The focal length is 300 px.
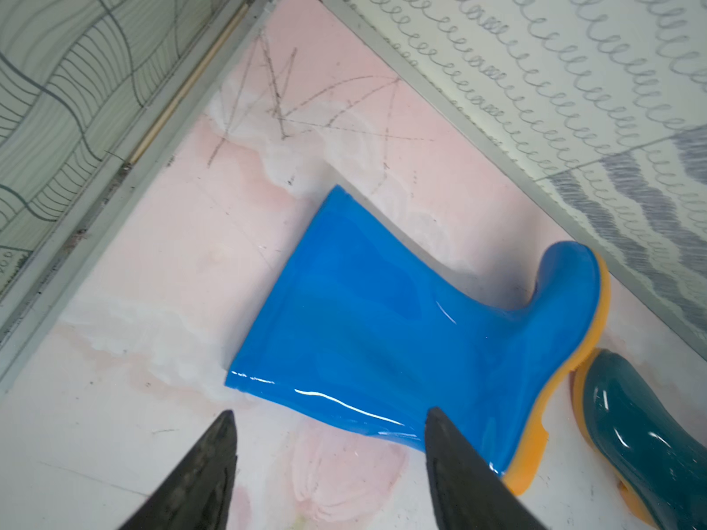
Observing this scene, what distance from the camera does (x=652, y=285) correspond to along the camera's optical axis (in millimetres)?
463

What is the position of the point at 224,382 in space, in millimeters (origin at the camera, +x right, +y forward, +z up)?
(-101, 225, -85)

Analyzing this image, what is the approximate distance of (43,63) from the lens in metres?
0.134

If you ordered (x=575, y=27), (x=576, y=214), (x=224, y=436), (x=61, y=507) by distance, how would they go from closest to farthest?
(x=224, y=436) → (x=61, y=507) → (x=575, y=27) → (x=576, y=214)

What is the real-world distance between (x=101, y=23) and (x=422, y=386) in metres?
0.313

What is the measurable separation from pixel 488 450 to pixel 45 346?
33.8 cm

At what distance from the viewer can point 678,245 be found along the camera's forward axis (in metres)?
0.395

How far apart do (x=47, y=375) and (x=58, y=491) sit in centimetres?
7.1

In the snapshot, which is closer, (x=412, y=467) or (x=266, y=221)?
(x=266, y=221)

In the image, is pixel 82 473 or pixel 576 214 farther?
pixel 576 214

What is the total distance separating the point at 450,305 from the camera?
0.275 m

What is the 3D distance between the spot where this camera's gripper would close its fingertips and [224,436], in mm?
32

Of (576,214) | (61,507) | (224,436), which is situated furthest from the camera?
(576,214)

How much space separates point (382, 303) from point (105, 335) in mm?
205

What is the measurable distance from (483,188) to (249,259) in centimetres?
26.5

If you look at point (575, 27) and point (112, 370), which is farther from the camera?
point (575, 27)

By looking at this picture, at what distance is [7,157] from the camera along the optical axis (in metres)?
0.145

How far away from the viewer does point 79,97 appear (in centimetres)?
16.5

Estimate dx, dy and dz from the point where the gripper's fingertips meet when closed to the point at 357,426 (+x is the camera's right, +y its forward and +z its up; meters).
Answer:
(0.009, 0.141, -0.071)

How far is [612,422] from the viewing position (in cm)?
36.6

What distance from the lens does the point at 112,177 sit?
0.204 meters

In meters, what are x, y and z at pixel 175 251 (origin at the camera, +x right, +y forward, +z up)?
(-0.135, 0.215, 0.010)

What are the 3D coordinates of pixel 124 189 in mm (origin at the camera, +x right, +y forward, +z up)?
(-169, 205, 52)

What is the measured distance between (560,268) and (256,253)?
0.273 m

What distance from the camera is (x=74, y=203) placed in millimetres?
196

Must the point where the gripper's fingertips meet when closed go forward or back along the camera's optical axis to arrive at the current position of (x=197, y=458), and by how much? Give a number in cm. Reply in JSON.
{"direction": "back", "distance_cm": 2.4}

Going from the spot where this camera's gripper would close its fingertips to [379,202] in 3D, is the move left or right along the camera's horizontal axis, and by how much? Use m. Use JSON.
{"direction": "right", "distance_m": 0.031}
